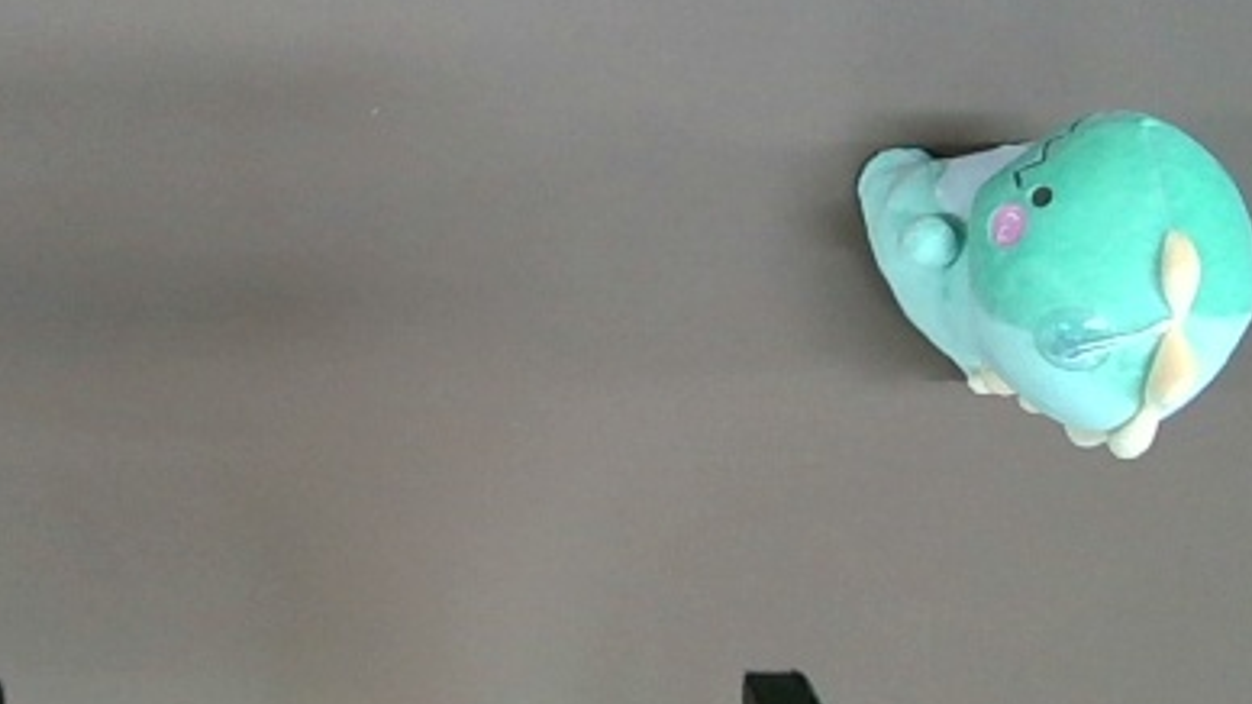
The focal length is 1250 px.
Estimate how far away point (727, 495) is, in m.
0.668
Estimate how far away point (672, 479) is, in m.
0.665
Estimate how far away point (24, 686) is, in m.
0.701
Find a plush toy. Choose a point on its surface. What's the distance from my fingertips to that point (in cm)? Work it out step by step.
Where the fingertips would meet: at (377, 699), depth ~ 16.4 cm
Plush toy: at (1079, 269), depth ~ 45.7 cm
Ahead = object depth - fingertip depth = 45.7 - 16.4 = 29.3 cm
Right of the fingertips ~ 23.9 cm
Down from the fingertips ~ -5.0 cm
Total distance = sqrt(ahead**2 + right**2 + down**2) = sqrt(29.3**2 + 23.9**2 + (-5.0)**2) = 38.1 cm
